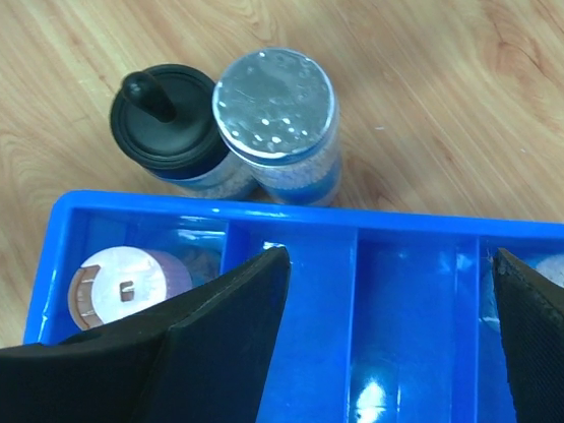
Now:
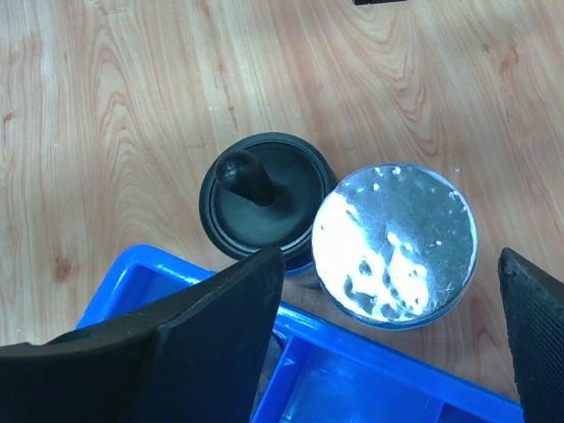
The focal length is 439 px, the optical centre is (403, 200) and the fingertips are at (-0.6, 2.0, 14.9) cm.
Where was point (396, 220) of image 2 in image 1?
[271, 87]
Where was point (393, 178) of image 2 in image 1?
[260, 60]
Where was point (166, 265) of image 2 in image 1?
[99, 202]
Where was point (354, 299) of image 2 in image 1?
[257, 147]
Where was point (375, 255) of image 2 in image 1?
[264, 115]
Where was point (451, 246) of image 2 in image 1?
[315, 94]
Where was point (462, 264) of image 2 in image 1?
[326, 102]
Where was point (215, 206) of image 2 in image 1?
[128, 133]
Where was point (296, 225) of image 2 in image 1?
[199, 129]
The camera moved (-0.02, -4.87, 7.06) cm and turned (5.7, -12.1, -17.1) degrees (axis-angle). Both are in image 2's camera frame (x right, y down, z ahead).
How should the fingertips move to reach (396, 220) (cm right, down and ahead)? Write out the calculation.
In image 1: (271, 87)
Lens distortion: small
Without the rotation = (271, 87) rotated by (-5.7, 12.1, 17.1) degrees = (398, 116)
Parallax in y = 116 - 220 = -104 px
Pixels from centre = 116 - 200 = -84 px
Depth = (focal length * move down - pixels from centre * move ahead) / parallax = (439 * (-4.87) - (-84) * 7.06) / (-104) = (-2137.93 - (-593.04)) / (-104) = -1544.89 / (-104) = 14.9 cm
Right of the camera = (x - centre x) * depth / focal length = (396 - 403) * 14.9 / 439 = -0.2 cm
Down from the camera = (y - centre y) * depth / focal length = (220 - 200) * 14.9 / 439 = 0.7 cm
From the fingertips = (right, down, depth) - fingertips = (-0.2, 0.7, 14.9) - (-0.6, 2.0, 14.9) = (0.4, -1.3, 0.0) cm
Between the fingers? maybe
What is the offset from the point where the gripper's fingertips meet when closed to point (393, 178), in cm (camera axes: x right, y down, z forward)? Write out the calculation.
In image 1: (260, 60)
Lens distortion: small
Without the rotation = (260, 60) rotated by (-5.7, 12.1, 17.1) degrees = (396, 90)
Parallax in y = 90 - 178 = -88 px
Pixels from centre = 90 - 200 = -110 px
Depth = (focal length * move down - pixels from centre * move ahead) / parallax = (439 * (-4.87) - (-110) * 7.06) / (-88) = (-2137.93 - (-776.6)) / (-88) = -1361.33 / (-88) = 15.5 cm
Right of the camera = (x - centre x) * depth / focal length = (393 - 403) * 15.5 / 439 = -0.4 cm
Down from the camera = (y - centre y) * depth / focal length = (178 - 200) * 15.5 / 439 = -0.8 cm
From the fingertips = (right, down, depth) - fingertips = (-0.4, -0.8, 15.5) - (-0.6, 2.0, 14.9) = (0.2, -2.8, 0.6) cm
Between the fingers? no
